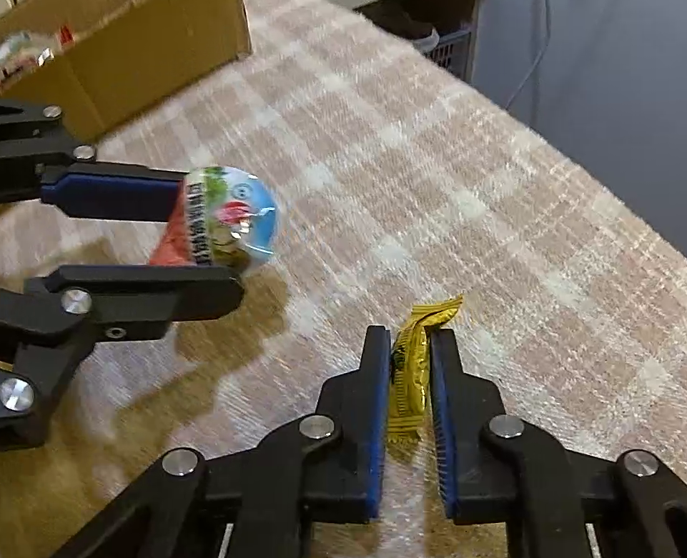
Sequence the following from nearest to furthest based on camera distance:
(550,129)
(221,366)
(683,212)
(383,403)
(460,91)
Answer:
(383,403) < (221,366) < (460,91) < (683,212) < (550,129)

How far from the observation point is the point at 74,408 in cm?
15.0

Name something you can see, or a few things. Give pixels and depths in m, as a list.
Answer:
- table (544, 243): 0.160 m
- small yellow wrapped candy (412, 375): 0.124 m

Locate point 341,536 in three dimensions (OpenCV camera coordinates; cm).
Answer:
(-0.3, 8.2, 12.2)

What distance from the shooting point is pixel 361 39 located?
0.763 feet

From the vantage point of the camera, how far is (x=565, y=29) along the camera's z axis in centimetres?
50.9

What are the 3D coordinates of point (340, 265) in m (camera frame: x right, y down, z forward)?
(-0.001, -0.005, 0.167)

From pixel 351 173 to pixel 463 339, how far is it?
86 millimetres

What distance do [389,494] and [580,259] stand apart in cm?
11.2

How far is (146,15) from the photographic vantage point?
0.588ft

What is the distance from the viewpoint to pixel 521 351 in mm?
142

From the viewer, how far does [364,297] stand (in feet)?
0.522

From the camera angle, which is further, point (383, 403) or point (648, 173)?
point (648, 173)

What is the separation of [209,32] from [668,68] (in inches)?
21.45

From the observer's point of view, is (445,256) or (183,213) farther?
(445,256)

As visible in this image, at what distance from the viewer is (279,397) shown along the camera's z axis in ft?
0.479

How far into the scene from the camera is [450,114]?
7.74 inches
